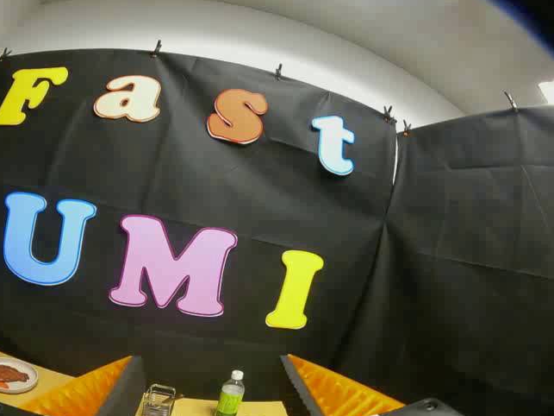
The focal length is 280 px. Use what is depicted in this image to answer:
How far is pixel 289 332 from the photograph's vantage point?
0.846 metres

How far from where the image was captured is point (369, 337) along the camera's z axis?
0.901m

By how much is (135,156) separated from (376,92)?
1245mm

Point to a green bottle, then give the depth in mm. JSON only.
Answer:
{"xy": [227, 398], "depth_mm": 532}

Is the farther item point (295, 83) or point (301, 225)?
point (295, 83)

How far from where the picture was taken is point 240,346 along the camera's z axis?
2.558 feet

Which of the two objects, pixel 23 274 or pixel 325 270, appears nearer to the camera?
pixel 23 274

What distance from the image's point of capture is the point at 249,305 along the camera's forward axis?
0.814 m

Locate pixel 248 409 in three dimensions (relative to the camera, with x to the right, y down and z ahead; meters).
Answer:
(-0.048, 0.673, 0.630)

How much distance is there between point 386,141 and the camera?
1.164 meters

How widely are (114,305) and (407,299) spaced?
3.203ft

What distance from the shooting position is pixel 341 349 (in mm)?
915

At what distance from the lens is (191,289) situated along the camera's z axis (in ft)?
2.490

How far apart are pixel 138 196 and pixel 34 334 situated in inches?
24.76

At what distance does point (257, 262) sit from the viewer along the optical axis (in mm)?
847

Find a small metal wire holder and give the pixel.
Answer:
(158, 404)

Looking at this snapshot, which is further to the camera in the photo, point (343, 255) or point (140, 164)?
point (343, 255)

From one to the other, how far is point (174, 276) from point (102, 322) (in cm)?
28.1

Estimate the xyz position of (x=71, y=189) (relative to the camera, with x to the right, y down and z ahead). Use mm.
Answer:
(-603, -86, 686)
